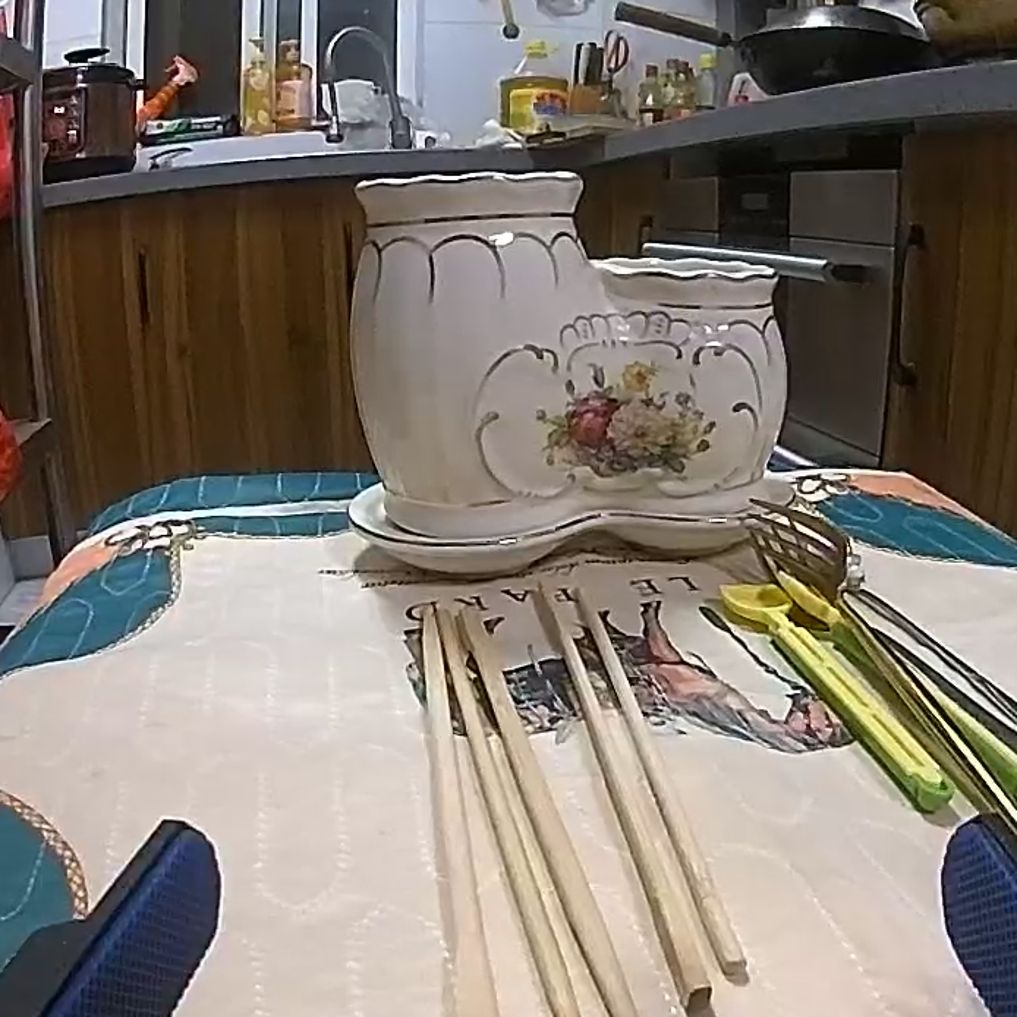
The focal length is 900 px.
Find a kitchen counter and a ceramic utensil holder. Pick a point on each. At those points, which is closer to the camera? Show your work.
Kitchen counter: at (878, 100), depth ≈ 70.6 cm
Ceramic utensil holder: at (570, 371), depth ≈ 31.6 cm
Comparison: 31.6 < 70.6
Answer: ceramic utensil holder
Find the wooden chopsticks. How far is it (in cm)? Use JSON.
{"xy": [545, 805], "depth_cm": 21.2}
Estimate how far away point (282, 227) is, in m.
1.550
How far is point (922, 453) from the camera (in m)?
0.785
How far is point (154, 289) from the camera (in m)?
1.517
